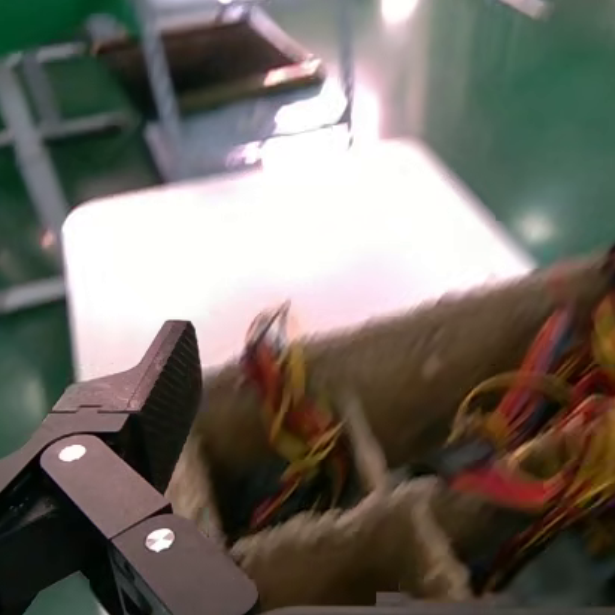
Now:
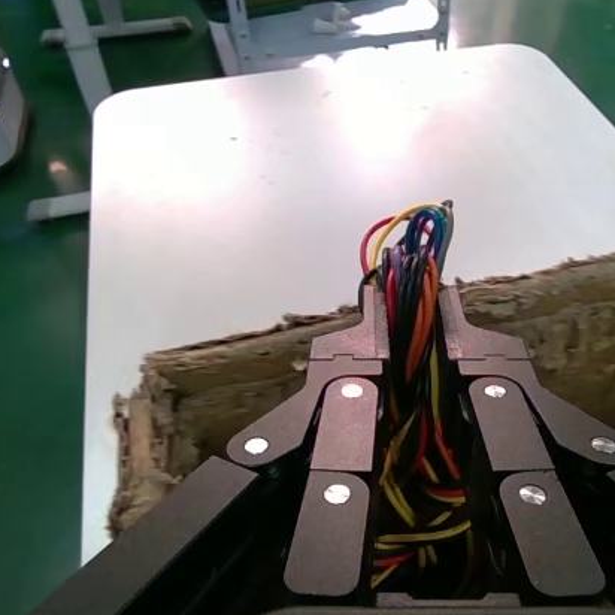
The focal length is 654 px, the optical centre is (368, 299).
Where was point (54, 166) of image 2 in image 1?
[2, 260]
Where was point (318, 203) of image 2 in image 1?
[254, 289]
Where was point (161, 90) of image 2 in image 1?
[119, 205]
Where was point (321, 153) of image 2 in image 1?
[253, 248]
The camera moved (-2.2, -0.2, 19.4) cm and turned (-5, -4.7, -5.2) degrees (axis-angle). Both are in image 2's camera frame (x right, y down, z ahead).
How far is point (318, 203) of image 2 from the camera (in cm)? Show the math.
In image 1: (254, 289)
Lens distortion: small
With the camera's turn undone = (254, 289) rotated by (5, 4.7, 5.2) degrees = (312, 224)
Disparity in y = 224 − 203 = 21 px
Pixels from centre = 224 − 299 = -75 px
Depth = (focal length × move down − pixels from centre × move ahead) / disparity = (654 × (-0.2) − (-75) × 19.4) / 21 = (-130.8 − (-1455)) / 21 = 1324.2 / 21 = 63.1 cm
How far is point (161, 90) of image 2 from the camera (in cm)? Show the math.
In image 1: (119, 205)
Lens distortion: small
With the camera's turn undone = (119, 205) rotated by (5, 4.7, 5.2) degrees = (187, 130)
Disparity in y = 130 − 90 = 40 px
Pixels from centre = 130 − 299 = -169 px
Depth = (focal length × move down − pixels from centre × move ahead) / disparity = (654 × (-0.2) − (-169) × 19.4) / 40 = (-130.8 − (-3278.6)) / 40 = 3147.8 / 40 = 78.7 cm
